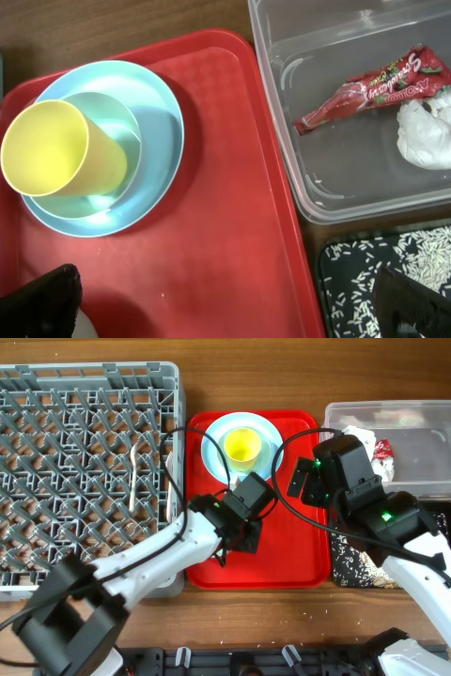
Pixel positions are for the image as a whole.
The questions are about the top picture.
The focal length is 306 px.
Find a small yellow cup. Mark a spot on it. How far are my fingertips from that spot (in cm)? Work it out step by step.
Where the fingertips would meet: pixel (225, 279), depth ≈ 9.5 cm
Small yellow cup: pixel (60, 149), depth ≈ 25.5 cm
Forward = object depth − fingertip depth = 25.5 − 9.5 = 16.0 cm
Right of the fingertips ≈ -13.9 cm
Down from the fingertips ≈ -5.0 cm
Straight-line distance = √(forward² + right² + down²) = √(16.0² + (-13.9)² + (-5.0)²) = 21.8 cm
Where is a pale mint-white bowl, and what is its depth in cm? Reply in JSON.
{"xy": [122, 118], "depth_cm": 30.6}
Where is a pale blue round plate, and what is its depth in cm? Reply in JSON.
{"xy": [162, 132], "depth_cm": 30.8}
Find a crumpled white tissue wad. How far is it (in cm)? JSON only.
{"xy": [432, 132], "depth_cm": 23.1}
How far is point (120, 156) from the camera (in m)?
0.288
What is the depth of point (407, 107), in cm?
24.8
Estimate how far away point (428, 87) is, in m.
0.248
